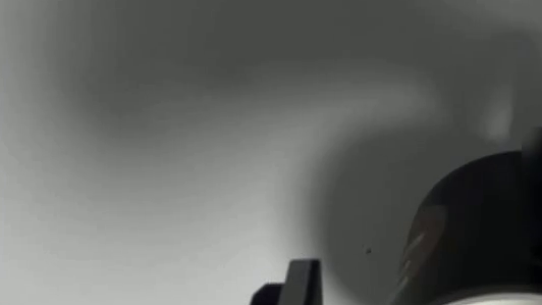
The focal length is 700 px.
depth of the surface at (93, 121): 29.5 cm
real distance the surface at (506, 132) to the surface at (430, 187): 3.6 cm
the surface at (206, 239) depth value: 30.2 cm
